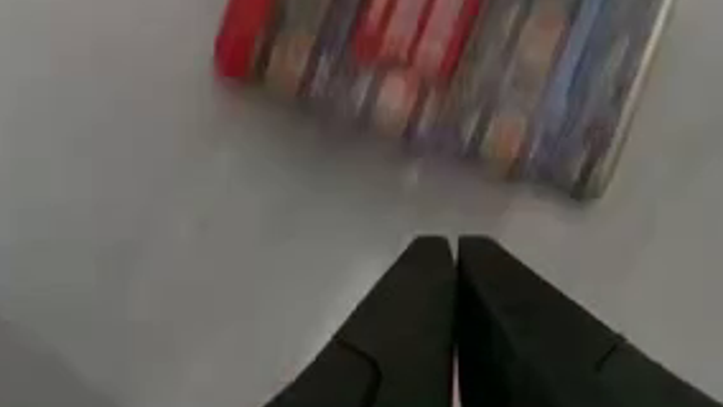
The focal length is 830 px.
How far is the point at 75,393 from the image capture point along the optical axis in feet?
0.673

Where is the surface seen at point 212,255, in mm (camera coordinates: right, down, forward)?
(-36, 12, 204)

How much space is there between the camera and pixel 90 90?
19.6 cm

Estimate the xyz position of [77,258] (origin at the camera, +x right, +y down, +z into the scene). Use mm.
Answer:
(-68, 13, 201)

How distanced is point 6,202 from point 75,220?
0.016 m

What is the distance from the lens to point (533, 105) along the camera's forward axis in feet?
0.538

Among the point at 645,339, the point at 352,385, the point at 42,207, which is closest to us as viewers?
the point at 352,385

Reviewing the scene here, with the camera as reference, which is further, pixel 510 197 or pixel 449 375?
pixel 510 197

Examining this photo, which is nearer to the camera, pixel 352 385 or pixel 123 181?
pixel 352 385

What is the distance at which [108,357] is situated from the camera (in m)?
0.205

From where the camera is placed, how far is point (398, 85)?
16.2 centimetres

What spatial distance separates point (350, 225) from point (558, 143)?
61 mm

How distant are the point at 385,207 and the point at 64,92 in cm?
8.2

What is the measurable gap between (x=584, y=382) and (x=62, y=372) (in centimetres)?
16.5

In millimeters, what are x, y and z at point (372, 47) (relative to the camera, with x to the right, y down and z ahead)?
(2, -31, 161)

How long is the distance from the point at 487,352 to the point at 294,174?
0.412 feet

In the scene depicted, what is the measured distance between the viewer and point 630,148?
211mm

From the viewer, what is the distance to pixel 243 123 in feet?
0.658

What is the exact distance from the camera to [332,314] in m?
0.209

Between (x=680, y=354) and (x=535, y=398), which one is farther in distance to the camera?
(x=680, y=354)

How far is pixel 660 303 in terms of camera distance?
0.715 feet

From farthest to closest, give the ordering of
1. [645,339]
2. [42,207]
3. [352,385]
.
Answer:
[645,339], [42,207], [352,385]

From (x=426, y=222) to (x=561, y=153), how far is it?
0.166ft
